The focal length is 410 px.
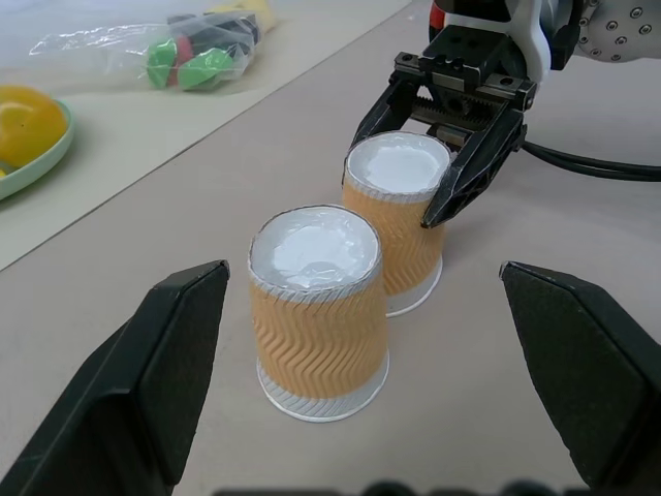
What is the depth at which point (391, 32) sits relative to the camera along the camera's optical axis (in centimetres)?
57.1

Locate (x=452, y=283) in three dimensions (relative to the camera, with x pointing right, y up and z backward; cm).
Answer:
(7.3, -2.0, -24.7)

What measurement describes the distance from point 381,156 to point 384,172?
13 mm

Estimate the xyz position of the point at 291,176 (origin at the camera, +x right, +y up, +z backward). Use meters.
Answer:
(-0.032, 0.060, -0.333)

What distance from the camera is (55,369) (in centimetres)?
21.6

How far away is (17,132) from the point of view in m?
0.327

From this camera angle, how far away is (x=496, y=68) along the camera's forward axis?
212 millimetres

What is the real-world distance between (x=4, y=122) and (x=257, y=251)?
30.7 cm

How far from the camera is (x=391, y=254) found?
8.02 inches

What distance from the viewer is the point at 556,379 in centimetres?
7.9

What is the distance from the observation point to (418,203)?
0.187 metres

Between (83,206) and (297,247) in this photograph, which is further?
(83,206)

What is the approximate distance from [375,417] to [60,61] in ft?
1.665

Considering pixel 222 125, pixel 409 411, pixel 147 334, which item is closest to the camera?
pixel 147 334

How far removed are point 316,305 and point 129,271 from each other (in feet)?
0.575

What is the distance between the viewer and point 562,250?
0.865ft

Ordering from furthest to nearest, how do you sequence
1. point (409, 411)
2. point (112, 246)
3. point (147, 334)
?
point (112, 246) → point (409, 411) → point (147, 334)

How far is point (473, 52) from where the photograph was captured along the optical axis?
0.208m

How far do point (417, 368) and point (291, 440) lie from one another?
0.234 ft

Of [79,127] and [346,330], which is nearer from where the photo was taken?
[346,330]

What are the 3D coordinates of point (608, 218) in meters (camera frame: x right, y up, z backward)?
(0.195, 0.023, -0.285)

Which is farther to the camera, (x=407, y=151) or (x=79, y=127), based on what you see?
(x=79, y=127)

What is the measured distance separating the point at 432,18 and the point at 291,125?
0.562 ft
